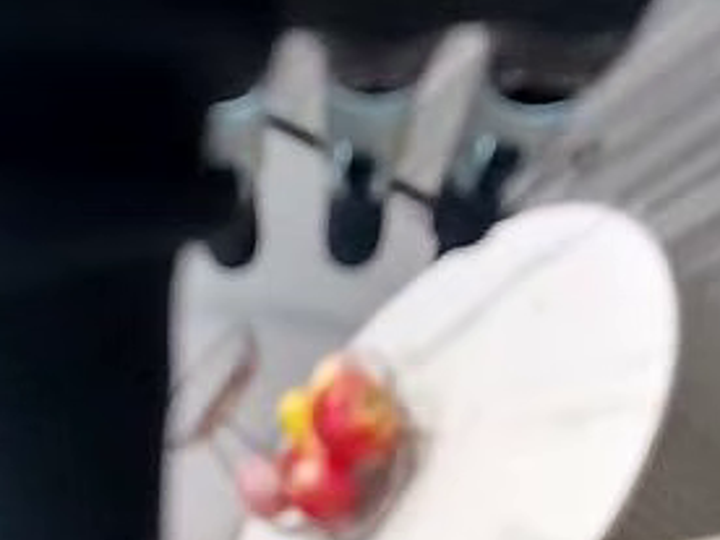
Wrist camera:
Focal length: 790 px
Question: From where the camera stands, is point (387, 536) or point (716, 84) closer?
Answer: point (387, 536)

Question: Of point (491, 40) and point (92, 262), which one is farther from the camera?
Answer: point (491, 40)

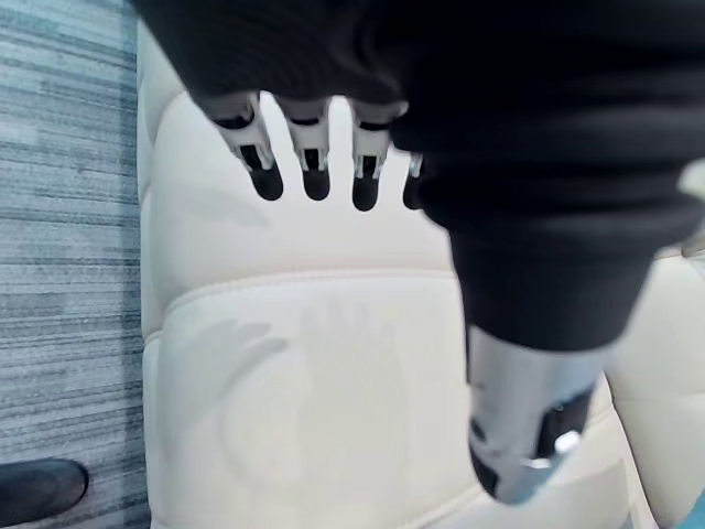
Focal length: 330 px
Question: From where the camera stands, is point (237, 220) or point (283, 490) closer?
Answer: point (283, 490)

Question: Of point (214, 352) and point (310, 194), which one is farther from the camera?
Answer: point (214, 352)

